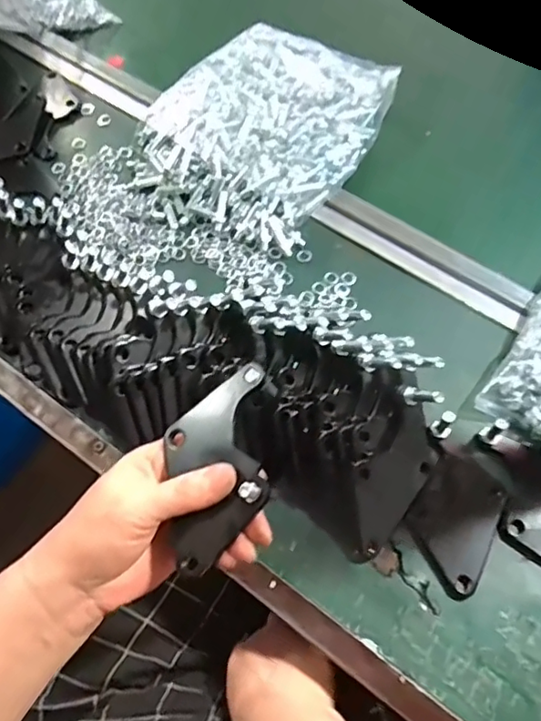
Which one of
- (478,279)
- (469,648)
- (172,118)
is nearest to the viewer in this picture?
(469,648)

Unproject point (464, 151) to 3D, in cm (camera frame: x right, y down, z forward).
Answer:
(21.6, -23.3, 64.2)

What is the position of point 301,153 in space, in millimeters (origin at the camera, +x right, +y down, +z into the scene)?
(28, -190, 528)

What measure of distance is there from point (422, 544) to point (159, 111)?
0.456 meters

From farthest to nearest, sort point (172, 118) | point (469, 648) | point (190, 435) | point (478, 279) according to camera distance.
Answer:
point (172, 118), point (478, 279), point (469, 648), point (190, 435)

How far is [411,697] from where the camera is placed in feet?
1.173

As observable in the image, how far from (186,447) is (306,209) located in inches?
10.87

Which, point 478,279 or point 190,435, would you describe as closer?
point 190,435

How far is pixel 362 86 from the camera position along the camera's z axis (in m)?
0.577

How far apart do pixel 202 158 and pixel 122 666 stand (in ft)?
1.408

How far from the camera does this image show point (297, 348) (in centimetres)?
43.0

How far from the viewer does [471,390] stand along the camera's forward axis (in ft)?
1.474

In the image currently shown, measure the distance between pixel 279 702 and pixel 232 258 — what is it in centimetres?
34.1

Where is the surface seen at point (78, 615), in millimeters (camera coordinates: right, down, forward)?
(-103, 137, 308)

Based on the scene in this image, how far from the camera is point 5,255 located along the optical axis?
0.485 m

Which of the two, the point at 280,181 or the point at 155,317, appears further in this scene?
the point at 280,181

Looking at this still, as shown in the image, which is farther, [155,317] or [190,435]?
[155,317]

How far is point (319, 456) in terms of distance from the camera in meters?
0.401

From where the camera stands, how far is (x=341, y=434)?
1.300ft

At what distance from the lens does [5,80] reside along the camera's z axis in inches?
24.18

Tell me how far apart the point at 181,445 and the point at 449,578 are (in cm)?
20.8

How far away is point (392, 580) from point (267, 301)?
8.40 inches

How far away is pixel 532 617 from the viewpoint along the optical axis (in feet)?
1.241
